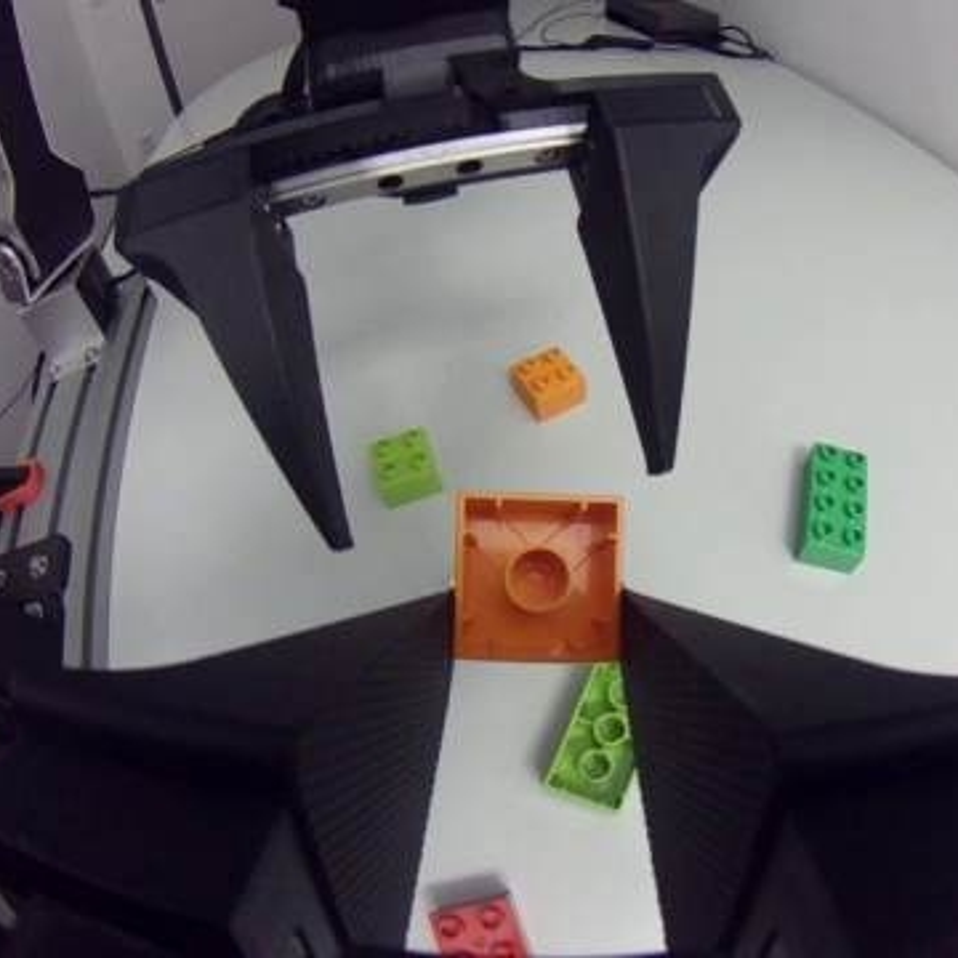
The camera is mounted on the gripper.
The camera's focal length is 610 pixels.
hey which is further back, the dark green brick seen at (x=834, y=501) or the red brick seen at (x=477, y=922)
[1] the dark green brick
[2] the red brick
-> [1] the dark green brick
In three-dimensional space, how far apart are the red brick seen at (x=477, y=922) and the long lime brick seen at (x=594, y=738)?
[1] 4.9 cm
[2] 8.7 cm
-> [2] 8.7 cm
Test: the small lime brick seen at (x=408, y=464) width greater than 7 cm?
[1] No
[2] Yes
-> [1] No
